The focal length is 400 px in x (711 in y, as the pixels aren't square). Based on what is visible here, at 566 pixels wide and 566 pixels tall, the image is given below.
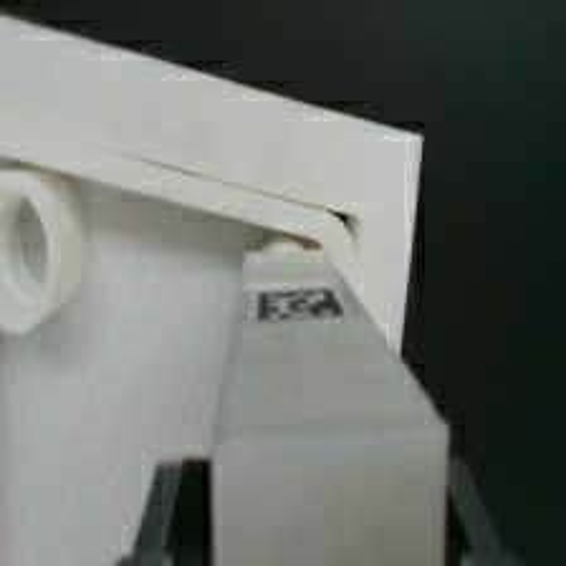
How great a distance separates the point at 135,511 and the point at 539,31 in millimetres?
217

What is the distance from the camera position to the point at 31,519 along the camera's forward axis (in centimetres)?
18.3

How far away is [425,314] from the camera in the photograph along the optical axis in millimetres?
185

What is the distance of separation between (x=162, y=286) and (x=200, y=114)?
5.1 centimetres

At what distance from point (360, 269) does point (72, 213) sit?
115 mm

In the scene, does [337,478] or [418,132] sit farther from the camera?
[418,132]

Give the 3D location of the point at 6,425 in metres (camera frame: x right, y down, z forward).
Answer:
(-0.126, 0.037, 0.179)

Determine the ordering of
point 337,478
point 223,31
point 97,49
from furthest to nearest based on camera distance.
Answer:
point 223,31 > point 97,49 > point 337,478

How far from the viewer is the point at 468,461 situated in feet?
0.629

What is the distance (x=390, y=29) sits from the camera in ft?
0.567

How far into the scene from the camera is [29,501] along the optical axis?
0.599 ft

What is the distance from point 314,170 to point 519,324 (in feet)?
0.361

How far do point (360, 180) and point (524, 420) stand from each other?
0.111 meters

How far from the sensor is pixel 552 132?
0.588 feet

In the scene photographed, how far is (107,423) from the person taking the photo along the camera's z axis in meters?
0.180

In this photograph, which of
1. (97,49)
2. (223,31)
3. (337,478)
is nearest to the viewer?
(337,478)

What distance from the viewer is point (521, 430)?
19.1 centimetres

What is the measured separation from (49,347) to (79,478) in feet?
0.119

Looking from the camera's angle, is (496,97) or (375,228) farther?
(496,97)

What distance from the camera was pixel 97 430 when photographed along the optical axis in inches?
7.10

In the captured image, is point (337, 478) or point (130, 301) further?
point (130, 301)

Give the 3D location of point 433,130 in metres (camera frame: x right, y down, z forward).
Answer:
(0.065, -0.037, 0.177)

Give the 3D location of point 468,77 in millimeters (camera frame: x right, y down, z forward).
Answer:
(80, -50, 176)
